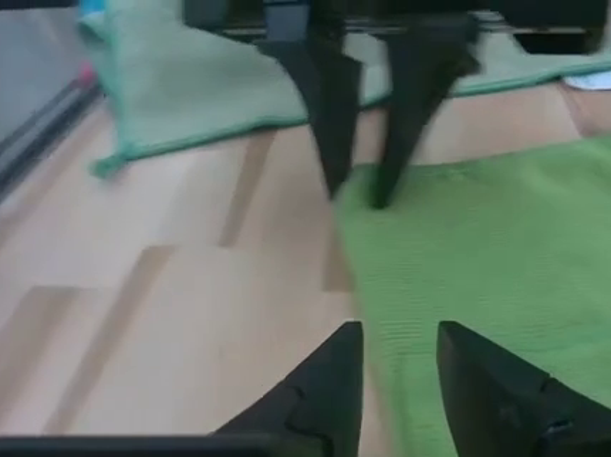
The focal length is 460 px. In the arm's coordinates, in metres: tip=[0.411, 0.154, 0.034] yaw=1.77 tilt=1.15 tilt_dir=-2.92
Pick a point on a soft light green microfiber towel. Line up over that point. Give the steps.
Soft light green microfiber towel: pixel (607, 249)
Spot straight below the gripper: (395, 432)
Gap right in the picture ~ 0.094 m
Gap up in the picture ~ 0.077 m
Picture right, in the arm's axes = (cos(yaw), sin(yaw)) = (cos(1.77), sin(1.77)) = (-0.198, 0.980)
Picture up, in the arm's axes = (-sin(yaw), cos(yaw)) = (-0.980, -0.198)
Move = gap right * picture right + gap up * picture up = 0.094 * (-0.198, 0.980) + 0.077 * (-0.980, -0.198) = (-0.094, 0.077) m
Goal = tip + move = (0.411, 0.154) + (-0.094, 0.077) = (0.317, 0.231) m
Length of the move = sqrt((-0.094)**2 + 0.077**2) = 0.122 m
Lined up before moving (within 0.02 m)? 0.122 >= 0.02, so no
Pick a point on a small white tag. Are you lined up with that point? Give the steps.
Small white tag: pixel (604, 80)
Spot straight below the gripper: (395, 432)
Gap right in the picture ~ 0.150 m
Gap up in the picture ~ 0.232 m
Picture right, in the arm's axes = (cos(yaw), sin(yaw)) = (cos(1.77), sin(1.77)) = (-0.198, 0.980)
Picture up, in the arm's axes = (-sin(yaw), cos(yaw)) = (-0.980, -0.198)
Move = gap right * picture right + gap up * picture up = 0.150 * (-0.198, 0.980) + 0.232 * (-0.980, -0.198) = (-0.257, 0.101) m
Goal = tip + move = (0.411, 0.154) + (-0.257, 0.101) = (0.154, 0.255) m
Length of the move = sqrt((-0.257)**2 + 0.101**2) = 0.276 m
Lined up (within 0.02 m)? 0.276 >= 0.02, so no
